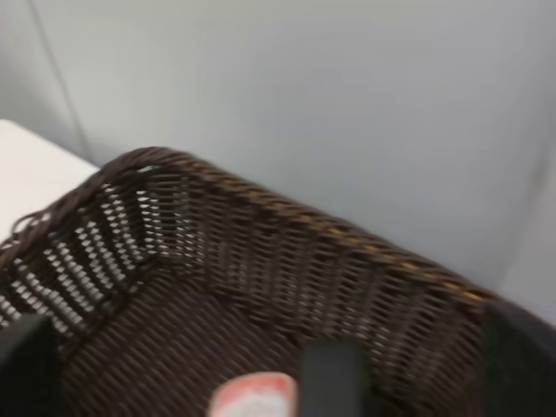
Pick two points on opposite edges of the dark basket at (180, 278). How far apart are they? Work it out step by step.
True size: about 15.0 cm
Opposite edges: (217, 169), (217, 385)
Size in pixels = 385 - 169 = 216 px
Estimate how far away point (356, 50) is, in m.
0.351
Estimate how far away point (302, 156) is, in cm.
43.9
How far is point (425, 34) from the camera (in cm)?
31.7
